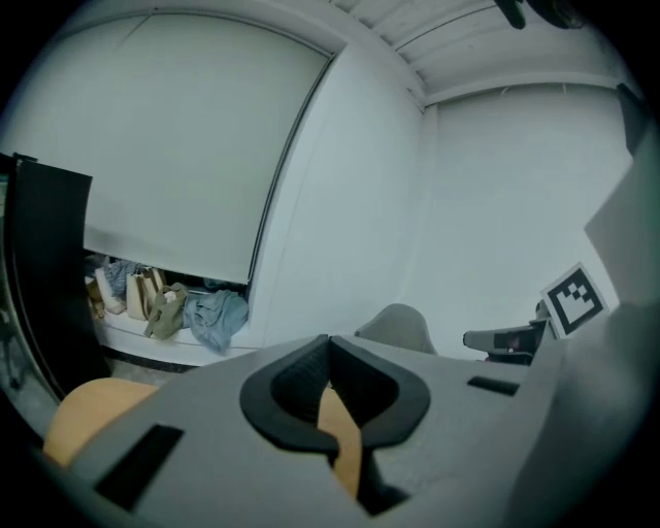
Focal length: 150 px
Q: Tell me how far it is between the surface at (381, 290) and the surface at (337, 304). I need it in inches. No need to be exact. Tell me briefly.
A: A string stretched from the surface at (381, 290) to the surface at (337, 304) would measure 16 inches.
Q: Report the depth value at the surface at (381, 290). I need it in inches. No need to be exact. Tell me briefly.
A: In this image, the depth of the surface at (381, 290) is roughly 48 inches.
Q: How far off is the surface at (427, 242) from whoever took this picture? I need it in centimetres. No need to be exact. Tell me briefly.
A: In this image, the depth of the surface at (427, 242) is roughly 104 centimetres.
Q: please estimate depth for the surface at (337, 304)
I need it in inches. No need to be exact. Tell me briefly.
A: The camera is separated from the surface at (337, 304) by 41 inches.
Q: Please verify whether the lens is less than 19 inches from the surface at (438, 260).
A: No
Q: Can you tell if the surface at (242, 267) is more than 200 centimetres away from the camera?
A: No
